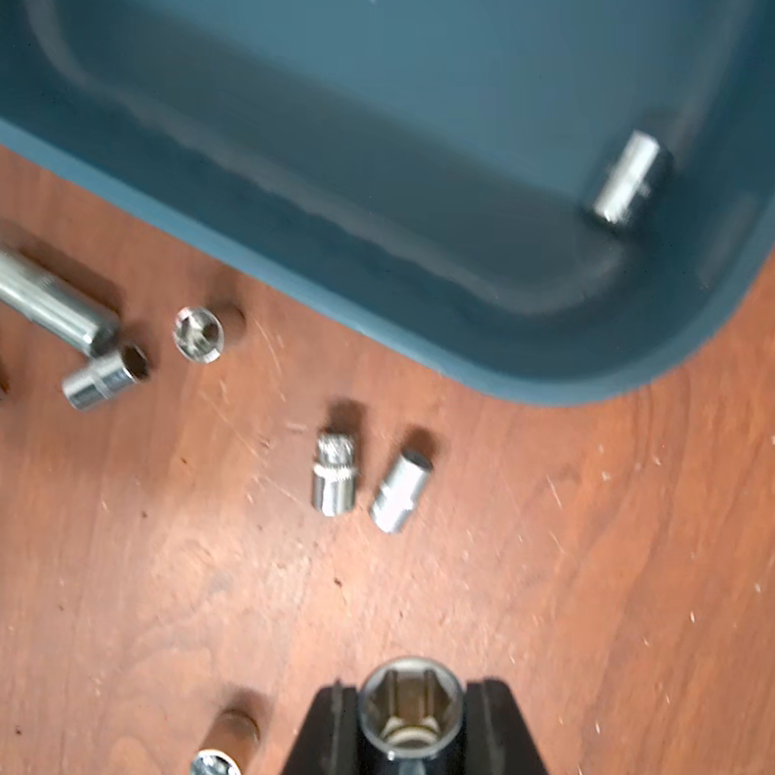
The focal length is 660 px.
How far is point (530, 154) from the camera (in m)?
0.21
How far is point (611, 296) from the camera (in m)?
0.21
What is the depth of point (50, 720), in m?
0.26
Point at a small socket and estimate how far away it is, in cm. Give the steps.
Location: (404, 480)
Opposite edges: (381, 529), (419, 452)
Span in pixels = √((419 - 381)² + (529 - 452)²) = 86 px
Actual span ≈ 2.8 cm
Depth = focal length · actual span / span in pixels = 660 · 2.8 / 86 = 21.5 cm
